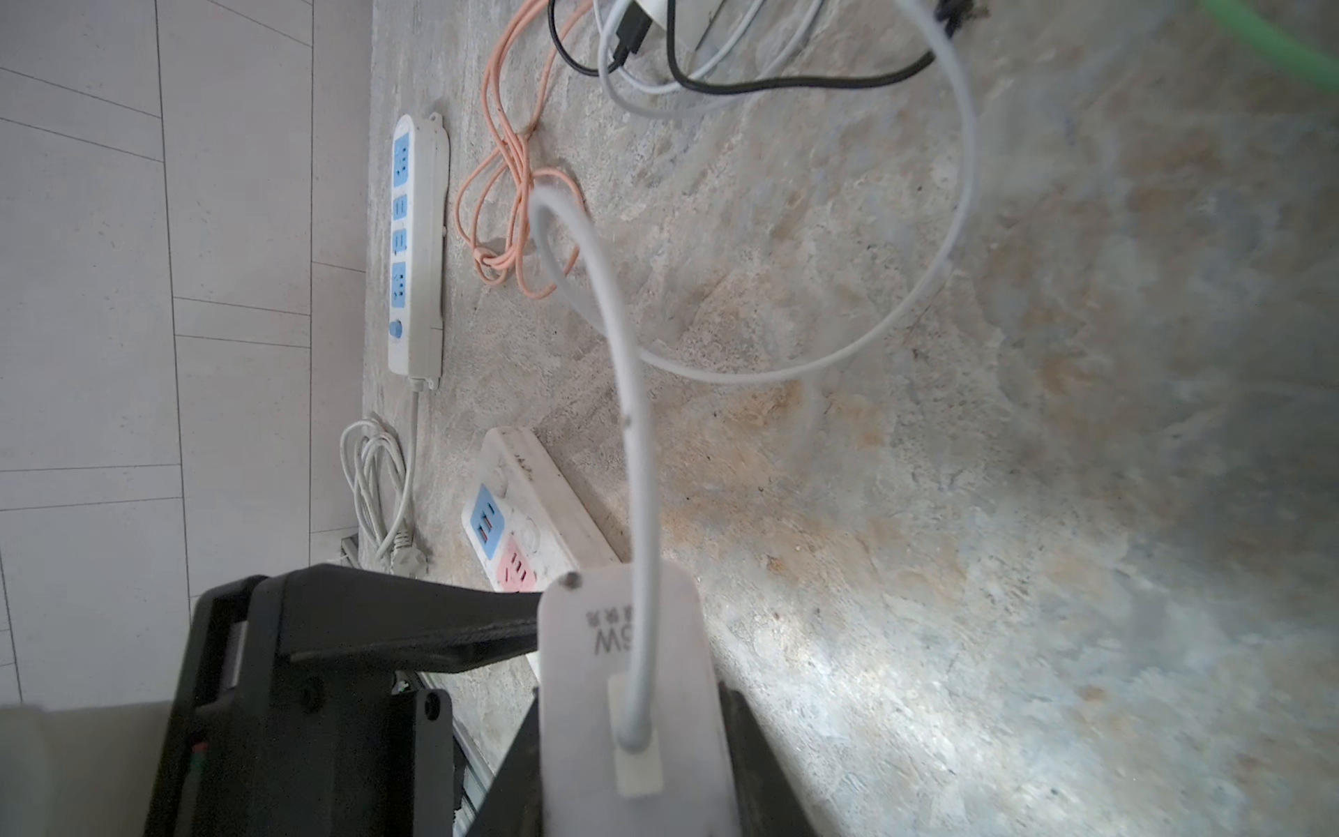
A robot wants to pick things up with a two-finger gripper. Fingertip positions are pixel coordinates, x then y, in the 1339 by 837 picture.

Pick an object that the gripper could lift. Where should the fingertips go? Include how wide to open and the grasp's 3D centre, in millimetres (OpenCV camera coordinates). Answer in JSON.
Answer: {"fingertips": [[559, 232], [584, 276]], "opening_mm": 31, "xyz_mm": [-35, -88, 226]}

